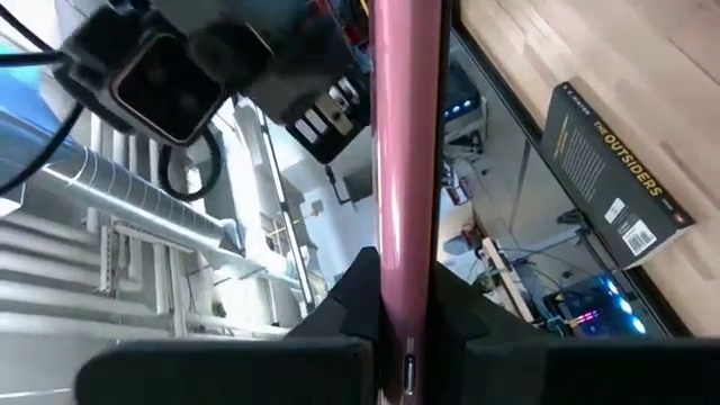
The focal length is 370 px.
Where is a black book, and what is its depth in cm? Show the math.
Pixel: (613, 169)
Edge pixels: (550, 101), (658, 246)
Size in pixels = √((658 − 550)² + (246 − 101)²) = 181 px
Real size ≈ 21.3 cm
Distance from the camera = focal length × real size ÷ size in pixels = 370 × 21.3 ÷ 181 = 43.5 cm
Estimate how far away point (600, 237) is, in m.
0.501
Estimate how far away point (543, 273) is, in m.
2.940
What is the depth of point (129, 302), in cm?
292.5
